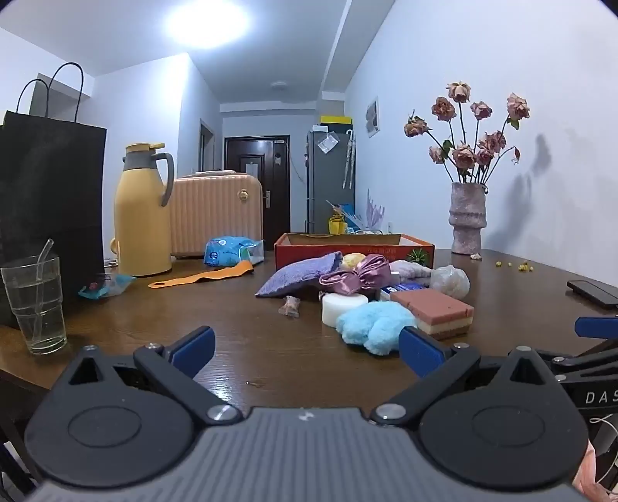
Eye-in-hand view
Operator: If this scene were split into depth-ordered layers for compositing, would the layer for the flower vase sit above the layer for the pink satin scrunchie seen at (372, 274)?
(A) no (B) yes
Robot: A
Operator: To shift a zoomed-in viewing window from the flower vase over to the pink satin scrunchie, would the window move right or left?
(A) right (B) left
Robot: B
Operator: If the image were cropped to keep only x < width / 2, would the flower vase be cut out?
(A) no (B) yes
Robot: B
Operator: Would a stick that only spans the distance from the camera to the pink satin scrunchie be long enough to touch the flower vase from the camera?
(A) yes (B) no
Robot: B
